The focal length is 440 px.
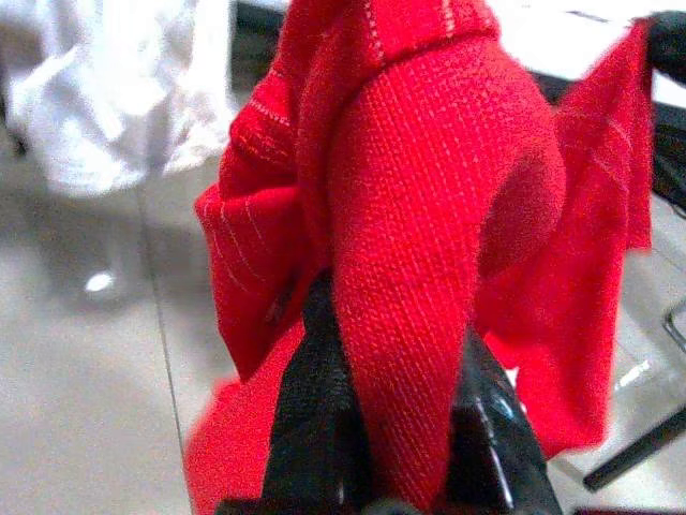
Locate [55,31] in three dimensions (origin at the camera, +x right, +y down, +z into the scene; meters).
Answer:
(-0.195, -0.157, 0.286)

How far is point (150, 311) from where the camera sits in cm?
89.4

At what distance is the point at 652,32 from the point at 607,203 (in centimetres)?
8.3

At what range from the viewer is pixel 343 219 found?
0.196 ft

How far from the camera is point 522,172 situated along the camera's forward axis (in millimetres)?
65

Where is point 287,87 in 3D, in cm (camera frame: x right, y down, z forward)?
(-1.1, -3.4, 8.2)

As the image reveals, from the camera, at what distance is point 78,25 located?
0.289 metres

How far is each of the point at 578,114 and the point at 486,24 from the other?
214mm

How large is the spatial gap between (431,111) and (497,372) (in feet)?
0.124

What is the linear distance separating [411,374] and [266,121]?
5.9cm

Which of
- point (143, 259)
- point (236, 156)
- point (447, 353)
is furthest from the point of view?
point (143, 259)

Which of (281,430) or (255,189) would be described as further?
(255,189)

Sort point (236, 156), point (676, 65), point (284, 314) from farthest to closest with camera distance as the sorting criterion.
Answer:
point (676, 65), point (284, 314), point (236, 156)

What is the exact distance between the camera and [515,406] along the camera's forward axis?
0.060 meters

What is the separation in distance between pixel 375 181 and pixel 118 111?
34.2cm

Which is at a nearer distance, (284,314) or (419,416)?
(419,416)

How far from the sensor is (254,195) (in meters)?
0.096

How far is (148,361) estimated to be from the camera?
2.699ft

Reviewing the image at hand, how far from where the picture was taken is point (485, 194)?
5.3 cm

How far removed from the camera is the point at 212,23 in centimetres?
30.8

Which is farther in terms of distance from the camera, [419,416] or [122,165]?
[122,165]

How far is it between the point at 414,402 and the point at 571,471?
1.072m

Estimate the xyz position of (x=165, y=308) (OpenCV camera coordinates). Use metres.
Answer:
(-0.380, 0.095, 0.909)
